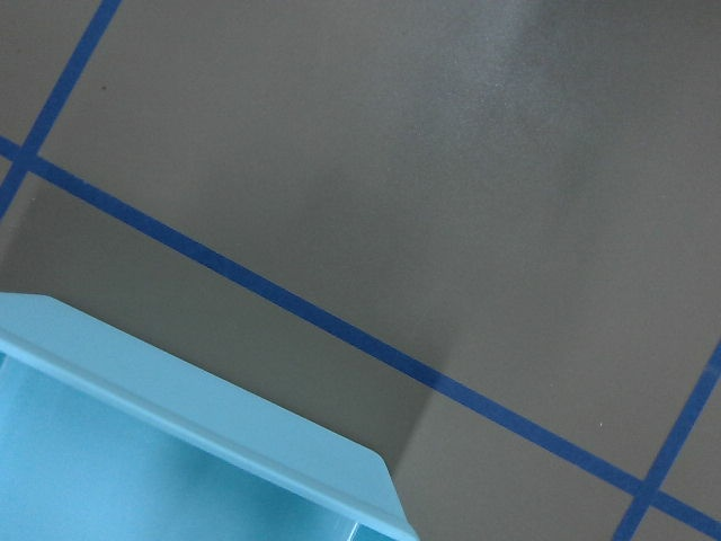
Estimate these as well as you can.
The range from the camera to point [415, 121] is 30 centimeters.
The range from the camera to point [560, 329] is 30 centimeters.
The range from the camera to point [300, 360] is 30 centimeters.
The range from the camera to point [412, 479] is 30 centimeters.
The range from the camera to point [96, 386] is 20 centimeters.
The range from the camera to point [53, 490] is 29 centimeters.
